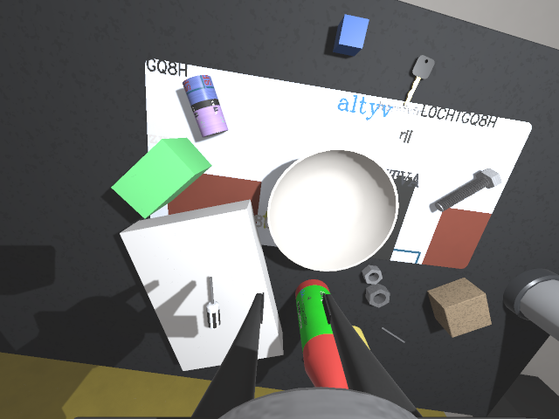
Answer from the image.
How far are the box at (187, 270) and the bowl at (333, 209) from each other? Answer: Somewhere around 22.0cm.
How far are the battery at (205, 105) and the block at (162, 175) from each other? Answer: Somewhere around 9.2cm.
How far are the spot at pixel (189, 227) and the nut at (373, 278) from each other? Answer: Somewhere around 29.1cm.
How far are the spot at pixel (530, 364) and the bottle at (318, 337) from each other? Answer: Somewhere around 198.0cm.
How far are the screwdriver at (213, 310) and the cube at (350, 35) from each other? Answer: Somewhere around 37.1cm.
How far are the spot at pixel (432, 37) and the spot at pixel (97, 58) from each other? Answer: Somewhere around 39.7cm.
